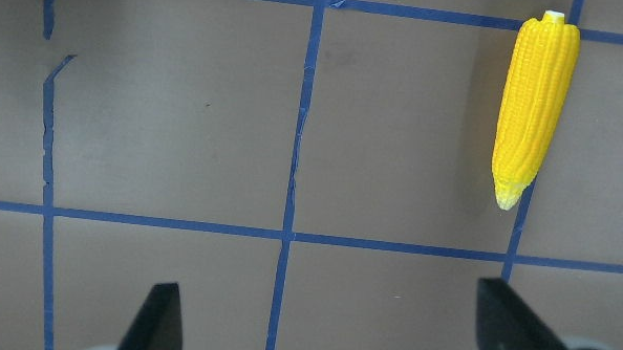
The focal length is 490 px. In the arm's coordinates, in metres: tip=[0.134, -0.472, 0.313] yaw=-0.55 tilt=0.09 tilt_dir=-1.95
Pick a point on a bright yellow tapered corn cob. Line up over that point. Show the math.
Bright yellow tapered corn cob: pixel (536, 116)
Spot straight below the gripper: (298, 114)
Gap right in the picture ≈ 0.207 m
Gap up in the picture ≈ 0.000 m
Picture right, in the arm's axes = (cos(yaw), sin(yaw)) = (cos(-0.55), sin(-0.55)) = (0.853, -0.523)
Picture up, in the arm's axes = (-sin(yaw), cos(yaw)) = (0.523, 0.853)
Move = gap right × picture right + gap up × picture up = 0.207 × (0.853, -0.523) + 0.000 × (0.523, 0.853) = (0.177, -0.108) m
Target = tip + move = (0.134, -0.472) + (0.177, -0.108) = (0.311, -0.580) m
Length of the move = √(0.177² + (-0.108)²) = 0.207 m
Lined up before moving (within 0.02 m)? 0.207 ≥ 0.02, so no
